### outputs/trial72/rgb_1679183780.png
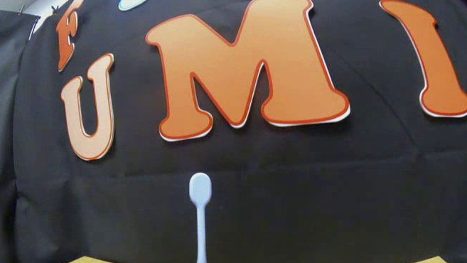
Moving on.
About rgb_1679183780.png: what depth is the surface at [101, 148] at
From where the picture was taken, the surface at [101, 148] is about 19.6 inches away.
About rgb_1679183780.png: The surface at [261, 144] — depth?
The range from the camera to the surface at [261, 144] is 16.7 inches.
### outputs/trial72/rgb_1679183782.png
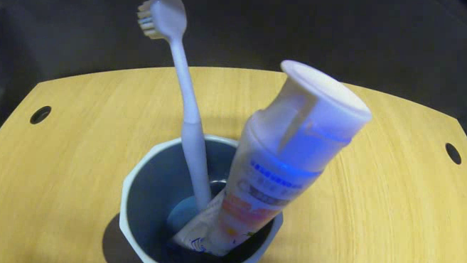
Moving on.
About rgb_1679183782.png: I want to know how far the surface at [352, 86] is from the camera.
The surface at [352, 86] appears at a camera distance of 17.4 inches.
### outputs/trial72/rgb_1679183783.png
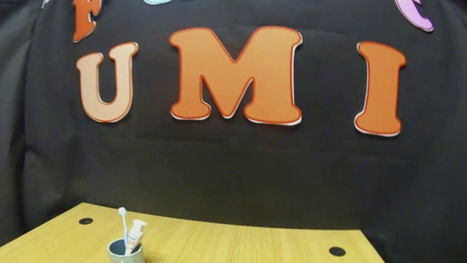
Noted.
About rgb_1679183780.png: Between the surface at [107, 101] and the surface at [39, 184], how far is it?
Straight-line distance, the surface at [39, 184] to the surface at [107, 101]: 14.0 inches.
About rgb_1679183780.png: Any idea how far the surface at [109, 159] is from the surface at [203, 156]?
The distance from the surface at [109, 159] to the surface at [203, 156] is 9.4 inches.
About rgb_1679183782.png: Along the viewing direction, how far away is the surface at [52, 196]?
The scene depth at the surface at [52, 196] is 9.8 inches.
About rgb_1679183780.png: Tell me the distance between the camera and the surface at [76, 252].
The surface at [76, 252] has a depth from the camera of 19.9 inches.
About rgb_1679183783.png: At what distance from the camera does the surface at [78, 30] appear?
From the lens, the surface at [78, 30] is about 22.4 inches away.
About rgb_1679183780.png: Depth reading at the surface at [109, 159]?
The camera is separated from the surface at [109, 159] by 19.4 inches.
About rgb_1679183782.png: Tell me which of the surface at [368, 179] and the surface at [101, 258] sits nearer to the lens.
Comparing the surface at [368, 179] with the surface at [101, 258], the nearer to the camera is the surface at [101, 258].
